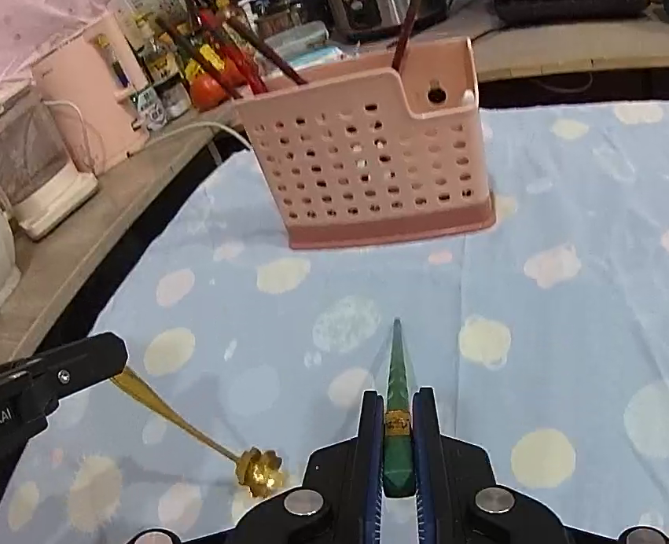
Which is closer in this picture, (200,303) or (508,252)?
(508,252)

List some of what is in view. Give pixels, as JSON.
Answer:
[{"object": "green chopstick", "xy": [398, 387]}, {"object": "gold flower-bowl spoon", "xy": [209, 439]}]

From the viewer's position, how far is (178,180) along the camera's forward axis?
68.9cm

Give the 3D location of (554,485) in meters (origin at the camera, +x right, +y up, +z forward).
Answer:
(0.106, -0.106, 0.206)

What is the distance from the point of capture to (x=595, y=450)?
0.690 ft

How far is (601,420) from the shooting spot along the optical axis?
0.725 ft

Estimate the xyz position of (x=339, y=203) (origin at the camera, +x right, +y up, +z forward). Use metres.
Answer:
(0.003, 0.056, 0.398)

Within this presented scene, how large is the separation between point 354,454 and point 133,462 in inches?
11.23

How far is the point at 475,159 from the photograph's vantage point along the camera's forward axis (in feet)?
1.147

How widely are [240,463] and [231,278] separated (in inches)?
7.98

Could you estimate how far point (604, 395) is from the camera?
0.231 meters

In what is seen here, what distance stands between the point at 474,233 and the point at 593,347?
0.145 metres

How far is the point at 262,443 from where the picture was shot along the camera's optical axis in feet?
0.958

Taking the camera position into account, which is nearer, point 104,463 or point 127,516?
point 127,516

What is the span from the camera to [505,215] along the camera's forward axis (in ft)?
1.253

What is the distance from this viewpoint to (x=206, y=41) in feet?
3.448

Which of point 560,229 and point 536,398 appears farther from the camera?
point 560,229

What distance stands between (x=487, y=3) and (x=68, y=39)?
86.7cm
